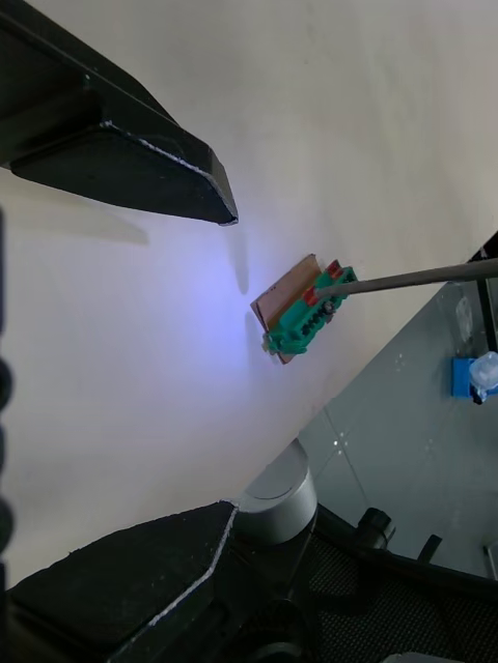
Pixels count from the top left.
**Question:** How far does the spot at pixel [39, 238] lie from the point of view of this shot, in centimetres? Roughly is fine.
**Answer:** 10

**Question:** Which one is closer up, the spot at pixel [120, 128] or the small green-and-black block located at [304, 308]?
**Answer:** spot at pixel [120, 128]

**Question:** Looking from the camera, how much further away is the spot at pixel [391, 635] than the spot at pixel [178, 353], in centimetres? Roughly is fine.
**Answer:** 23

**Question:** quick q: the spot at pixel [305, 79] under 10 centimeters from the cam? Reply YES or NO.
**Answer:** NO.

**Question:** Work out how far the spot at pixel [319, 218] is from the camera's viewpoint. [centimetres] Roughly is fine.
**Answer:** 18

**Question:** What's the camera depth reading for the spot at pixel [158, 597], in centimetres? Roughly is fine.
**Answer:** 7

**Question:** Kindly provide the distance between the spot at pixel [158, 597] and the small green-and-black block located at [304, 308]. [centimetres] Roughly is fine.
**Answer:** 11

